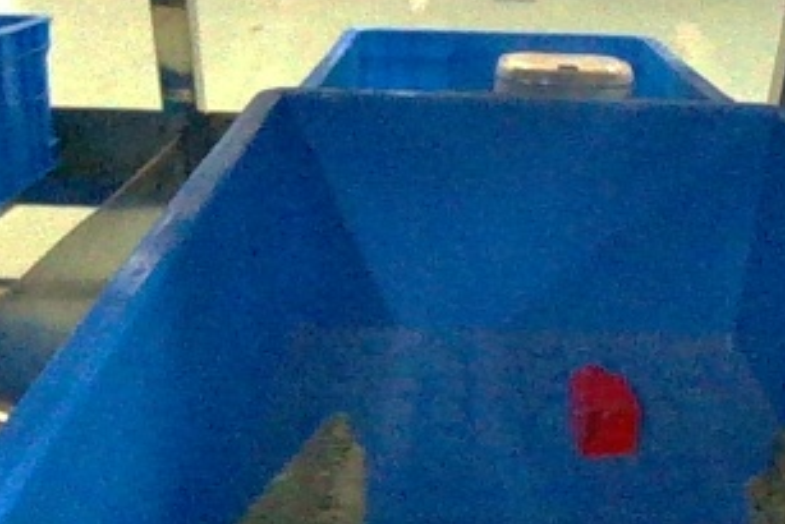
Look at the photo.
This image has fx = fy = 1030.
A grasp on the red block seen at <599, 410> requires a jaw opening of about 1.7 in.
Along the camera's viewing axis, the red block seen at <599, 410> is 23.0 in out.
